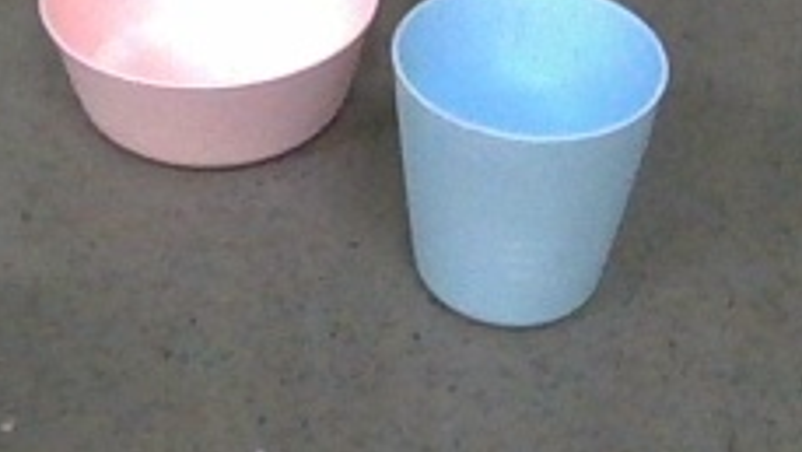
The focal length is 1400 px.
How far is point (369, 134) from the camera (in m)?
0.51
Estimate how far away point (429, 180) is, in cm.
40.2
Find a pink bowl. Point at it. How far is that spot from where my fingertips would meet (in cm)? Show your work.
Where the fingertips would meet: at (372, 340), depth ≈ 10.0 cm
Pink bowl: at (204, 19), depth ≈ 55.3 cm
Ahead = object depth − fingertip depth = 55.3 − 10.0 = 45.3 cm
Right of the fingertips ≈ -3.1 cm
Down from the fingertips ≈ -2.6 cm
Total distance = √(ahead² + right² + down²) = √(45.3² + (-3.1)² + (-2.6)²) = 45.5 cm
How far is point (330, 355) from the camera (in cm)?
41.6
